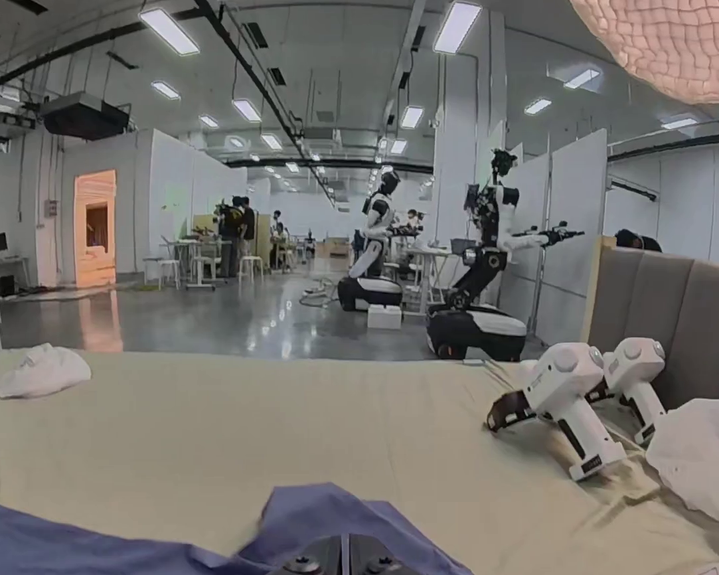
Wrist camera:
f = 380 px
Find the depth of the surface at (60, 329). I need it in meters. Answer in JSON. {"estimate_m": 3.19}
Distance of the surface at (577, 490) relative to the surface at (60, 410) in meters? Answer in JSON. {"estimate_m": 0.88}
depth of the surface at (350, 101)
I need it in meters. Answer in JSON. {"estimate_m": 7.21}
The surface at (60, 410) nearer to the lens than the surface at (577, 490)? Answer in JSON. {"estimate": false}
